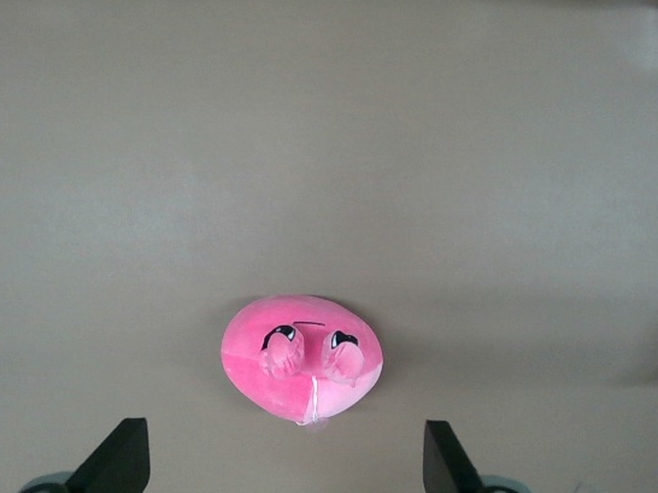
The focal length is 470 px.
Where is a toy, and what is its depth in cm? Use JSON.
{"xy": [300, 356], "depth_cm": 49.0}
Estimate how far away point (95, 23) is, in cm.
60.8
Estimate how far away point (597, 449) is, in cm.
64.2
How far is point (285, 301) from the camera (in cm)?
55.7
